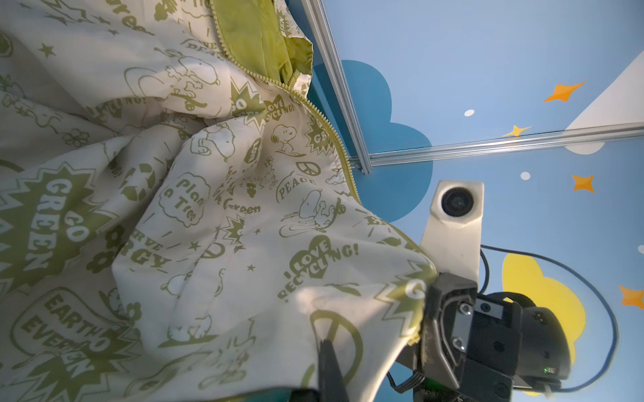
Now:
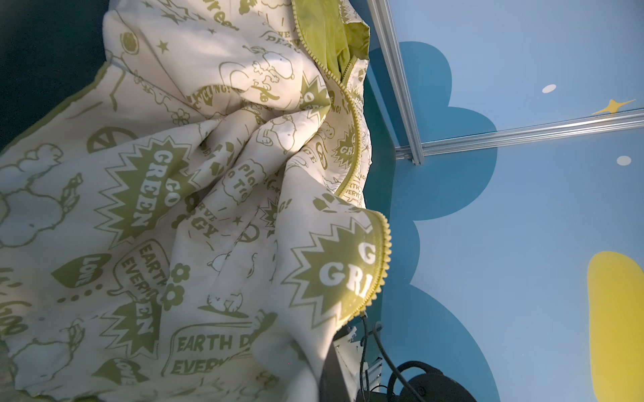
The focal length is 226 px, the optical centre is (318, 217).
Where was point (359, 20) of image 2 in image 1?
[302, 36]
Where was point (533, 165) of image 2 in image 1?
[461, 177]
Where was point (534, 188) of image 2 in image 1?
hidden
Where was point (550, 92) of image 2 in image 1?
[470, 116]
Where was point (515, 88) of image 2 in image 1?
[443, 110]
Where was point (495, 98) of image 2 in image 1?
[428, 117]
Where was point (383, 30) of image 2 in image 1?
[326, 48]
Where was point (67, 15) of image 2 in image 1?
out of view
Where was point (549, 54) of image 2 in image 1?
[467, 84]
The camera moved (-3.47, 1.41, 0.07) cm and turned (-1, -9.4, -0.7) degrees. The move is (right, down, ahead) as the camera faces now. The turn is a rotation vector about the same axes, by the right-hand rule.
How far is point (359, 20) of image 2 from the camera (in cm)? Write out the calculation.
Same point in image 1: (302, 36)
Lens distortion: small, but non-square pixels can throw off triangulation
Depth by eye ~ 35.8 cm
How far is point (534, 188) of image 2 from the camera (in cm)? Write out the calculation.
Same point in image 1: hidden, so can't triangulate
Depth by eye ~ 60.5 cm
